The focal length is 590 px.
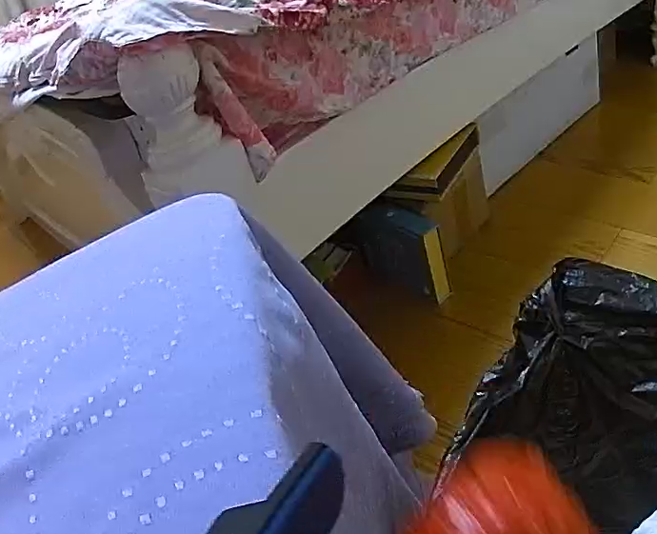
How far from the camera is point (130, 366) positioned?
0.722ft

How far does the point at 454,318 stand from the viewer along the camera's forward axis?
101.0 cm

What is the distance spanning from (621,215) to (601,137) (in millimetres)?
353

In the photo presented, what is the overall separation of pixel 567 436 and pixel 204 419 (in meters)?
0.220

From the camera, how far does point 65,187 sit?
3.952 ft

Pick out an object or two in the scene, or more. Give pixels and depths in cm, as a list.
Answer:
- bin (591,328): 31.5 cm

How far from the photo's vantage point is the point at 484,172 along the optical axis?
1.189 metres

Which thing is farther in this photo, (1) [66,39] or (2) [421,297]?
(2) [421,297]

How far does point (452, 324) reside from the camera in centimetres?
100.2

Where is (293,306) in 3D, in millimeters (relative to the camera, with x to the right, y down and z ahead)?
(-16, 17, 265)

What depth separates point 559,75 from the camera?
4.249ft

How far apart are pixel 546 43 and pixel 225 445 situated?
1.238 meters

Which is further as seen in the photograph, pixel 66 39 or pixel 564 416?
pixel 66 39

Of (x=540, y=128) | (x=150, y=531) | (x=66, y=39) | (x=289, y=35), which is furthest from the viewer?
(x=540, y=128)

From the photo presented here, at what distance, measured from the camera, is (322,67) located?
30.04 inches

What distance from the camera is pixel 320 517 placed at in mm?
105

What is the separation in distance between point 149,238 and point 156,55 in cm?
34.9

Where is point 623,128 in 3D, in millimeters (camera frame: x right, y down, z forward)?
(748, -378, 1352)
